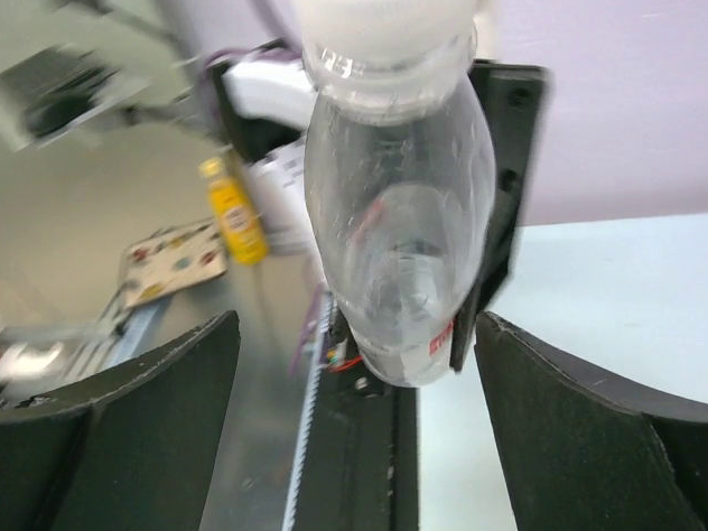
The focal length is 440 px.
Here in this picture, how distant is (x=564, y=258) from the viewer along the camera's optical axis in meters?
0.758

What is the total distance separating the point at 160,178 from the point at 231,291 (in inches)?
13.22

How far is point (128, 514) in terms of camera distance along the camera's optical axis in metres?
0.080

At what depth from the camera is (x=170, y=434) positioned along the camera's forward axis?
9.5cm

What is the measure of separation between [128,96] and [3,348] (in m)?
0.576

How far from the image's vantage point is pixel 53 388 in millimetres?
745

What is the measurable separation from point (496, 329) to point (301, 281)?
0.720 m

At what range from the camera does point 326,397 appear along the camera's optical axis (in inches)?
25.01

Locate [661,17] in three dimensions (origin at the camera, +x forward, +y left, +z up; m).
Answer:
(0.628, -0.448, 0.362)

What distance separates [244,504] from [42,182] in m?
1.023

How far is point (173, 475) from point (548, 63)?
778 mm

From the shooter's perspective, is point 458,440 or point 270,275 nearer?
point 458,440

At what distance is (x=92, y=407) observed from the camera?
0.228 feet

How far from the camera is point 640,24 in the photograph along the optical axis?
25.05 inches

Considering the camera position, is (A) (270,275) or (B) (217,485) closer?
(B) (217,485)

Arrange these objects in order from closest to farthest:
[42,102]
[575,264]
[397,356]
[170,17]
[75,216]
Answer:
[397,356], [42,102], [170,17], [575,264], [75,216]

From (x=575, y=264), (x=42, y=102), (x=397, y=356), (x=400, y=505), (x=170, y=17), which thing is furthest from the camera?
(x=575, y=264)

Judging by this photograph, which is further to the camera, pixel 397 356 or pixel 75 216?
pixel 75 216

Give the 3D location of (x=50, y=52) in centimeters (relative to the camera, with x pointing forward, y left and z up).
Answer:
(84.8, 58.5, 41.2)

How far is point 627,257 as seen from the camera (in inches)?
28.91

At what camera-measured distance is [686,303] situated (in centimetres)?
64.8

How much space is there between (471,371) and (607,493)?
0.585m

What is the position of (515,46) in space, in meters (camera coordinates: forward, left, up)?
(0.675, -0.252, 0.341)
